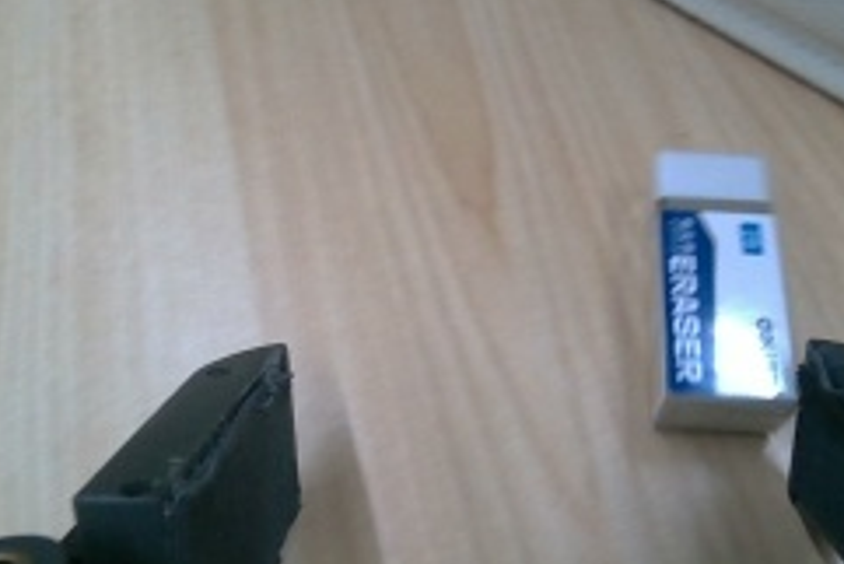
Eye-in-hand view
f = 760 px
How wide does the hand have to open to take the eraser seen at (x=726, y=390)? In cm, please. 1.6 centimeters
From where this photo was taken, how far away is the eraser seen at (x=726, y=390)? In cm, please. 10.0 centimeters
